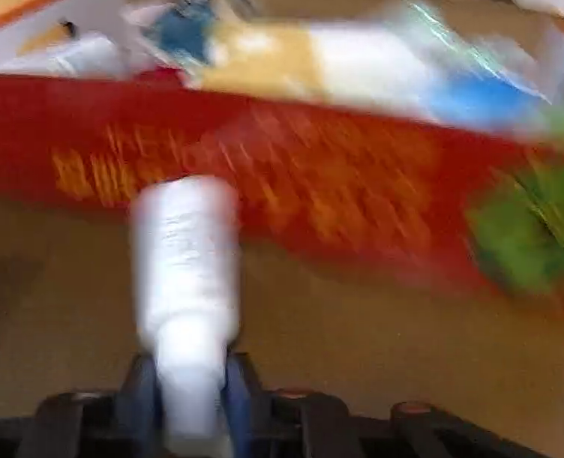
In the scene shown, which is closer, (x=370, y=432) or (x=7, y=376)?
(x=370, y=432)

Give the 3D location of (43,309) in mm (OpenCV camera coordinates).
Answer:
(-89, 30, 195)

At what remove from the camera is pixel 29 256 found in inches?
8.59

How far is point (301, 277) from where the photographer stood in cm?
21.6

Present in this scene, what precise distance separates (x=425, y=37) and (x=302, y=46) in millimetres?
64

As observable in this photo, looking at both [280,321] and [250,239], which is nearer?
[280,321]

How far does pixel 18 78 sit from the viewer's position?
20.0 centimetres

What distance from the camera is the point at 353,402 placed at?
0.17 metres

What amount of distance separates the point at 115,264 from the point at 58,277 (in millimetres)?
24

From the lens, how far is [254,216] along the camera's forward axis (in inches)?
8.54

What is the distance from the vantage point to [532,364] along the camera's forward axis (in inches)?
7.25

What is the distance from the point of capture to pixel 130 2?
1.325 feet

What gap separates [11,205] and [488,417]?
0.23 meters

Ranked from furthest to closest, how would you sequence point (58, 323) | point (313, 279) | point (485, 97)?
point (485, 97), point (313, 279), point (58, 323)

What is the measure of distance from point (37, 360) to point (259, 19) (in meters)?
0.23

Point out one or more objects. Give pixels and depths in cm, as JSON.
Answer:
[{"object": "white bottle", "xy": [187, 275], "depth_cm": 15.1}]

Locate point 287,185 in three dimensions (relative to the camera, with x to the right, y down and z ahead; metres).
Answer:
(0.002, -0.016, 0.203)

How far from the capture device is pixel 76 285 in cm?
20.6
